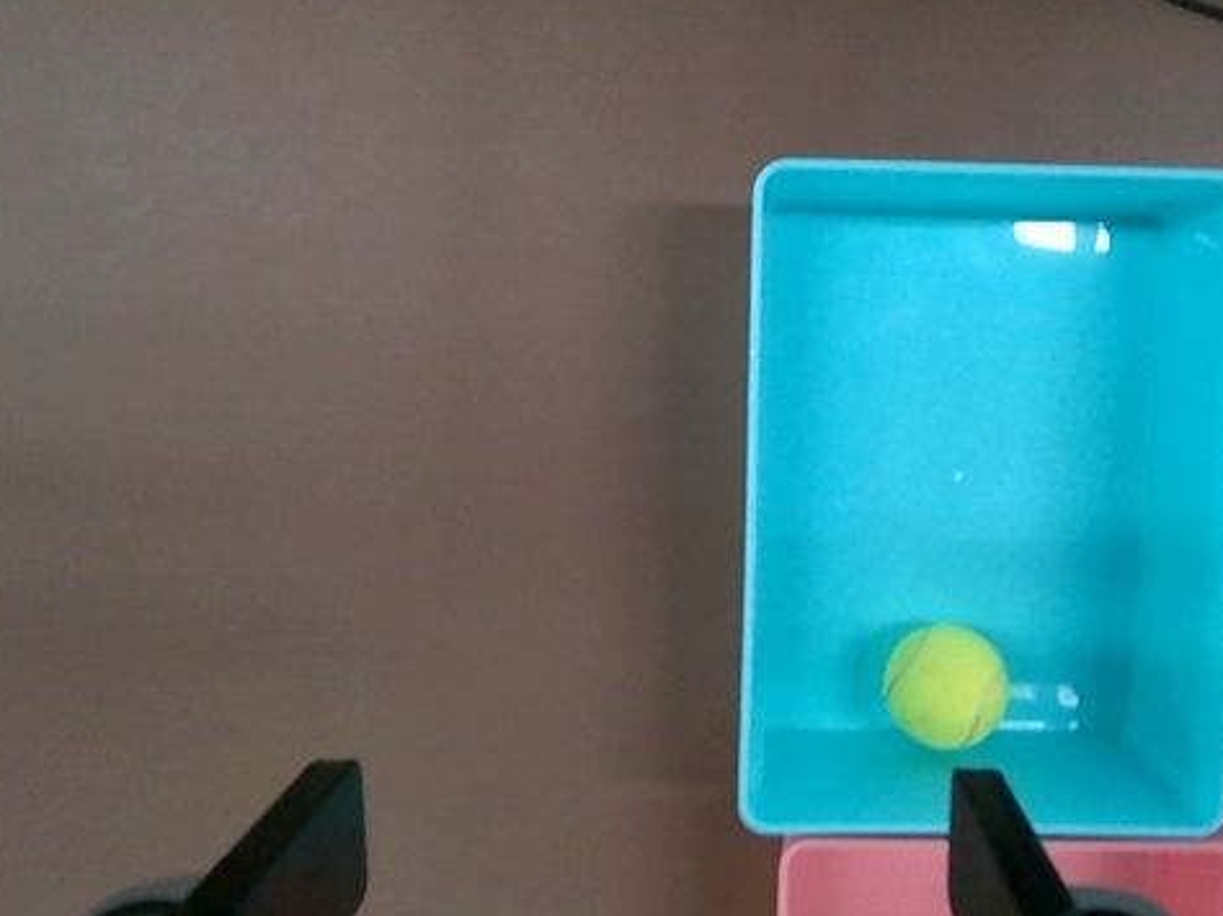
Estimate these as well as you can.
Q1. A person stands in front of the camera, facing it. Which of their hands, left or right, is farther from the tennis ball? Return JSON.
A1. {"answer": "right"}

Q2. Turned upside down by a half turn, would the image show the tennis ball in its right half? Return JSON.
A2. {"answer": "no"}

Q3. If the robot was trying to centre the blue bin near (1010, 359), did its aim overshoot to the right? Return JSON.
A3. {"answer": "no"}

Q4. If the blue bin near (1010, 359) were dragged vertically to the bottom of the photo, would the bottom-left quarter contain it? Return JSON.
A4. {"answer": "no"}

